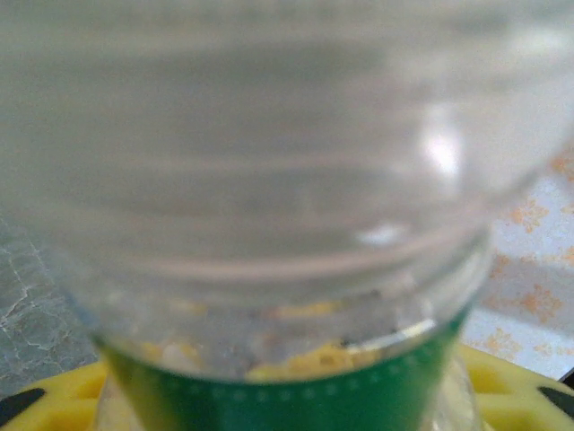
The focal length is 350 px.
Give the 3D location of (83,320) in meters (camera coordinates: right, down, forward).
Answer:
(-0.138, 0.072, 0.243)

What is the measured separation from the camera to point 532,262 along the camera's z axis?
543 millimetres

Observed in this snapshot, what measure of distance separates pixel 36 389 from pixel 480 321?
2.178ft

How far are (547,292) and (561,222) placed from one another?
0.355 feet

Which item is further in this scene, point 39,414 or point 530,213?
point 530,213

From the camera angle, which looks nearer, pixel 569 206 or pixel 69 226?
pixel 69 226

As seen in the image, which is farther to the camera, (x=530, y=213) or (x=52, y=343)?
(x=530, y=213)

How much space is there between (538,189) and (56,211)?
24.53 inches

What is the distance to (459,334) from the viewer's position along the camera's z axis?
61.1cm

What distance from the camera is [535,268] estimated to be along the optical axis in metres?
0.541

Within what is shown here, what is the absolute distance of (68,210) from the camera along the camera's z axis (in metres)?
0.234

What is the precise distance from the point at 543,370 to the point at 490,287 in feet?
0.452

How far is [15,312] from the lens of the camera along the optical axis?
21.5 centimetres

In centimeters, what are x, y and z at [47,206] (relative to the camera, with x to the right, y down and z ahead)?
(-15.7, -0.6, 23.3)

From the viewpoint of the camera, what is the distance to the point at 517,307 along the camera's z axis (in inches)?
21.91

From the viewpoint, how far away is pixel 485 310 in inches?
23.04

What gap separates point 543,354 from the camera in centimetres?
53.7

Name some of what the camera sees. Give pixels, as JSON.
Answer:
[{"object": "bottle", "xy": [269, 180]}]
